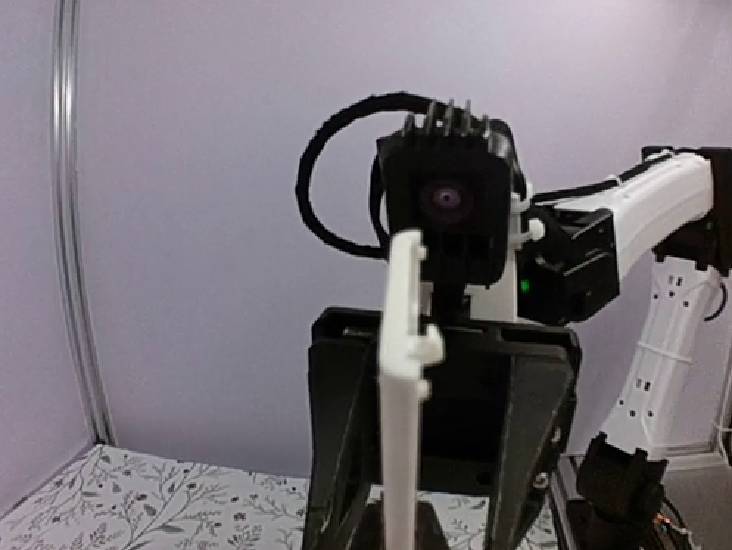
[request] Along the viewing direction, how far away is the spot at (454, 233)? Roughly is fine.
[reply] 6 in
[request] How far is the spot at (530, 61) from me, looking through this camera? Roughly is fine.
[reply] 23 in
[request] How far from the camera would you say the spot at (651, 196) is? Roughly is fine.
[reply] 13 in
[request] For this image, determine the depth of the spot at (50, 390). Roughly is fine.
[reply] 27 in
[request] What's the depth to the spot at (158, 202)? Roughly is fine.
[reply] 27 in
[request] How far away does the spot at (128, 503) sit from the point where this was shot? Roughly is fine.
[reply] 23 in
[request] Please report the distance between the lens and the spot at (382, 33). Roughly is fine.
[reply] 23 in
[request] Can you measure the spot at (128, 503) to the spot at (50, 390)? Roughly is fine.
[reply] 9 in
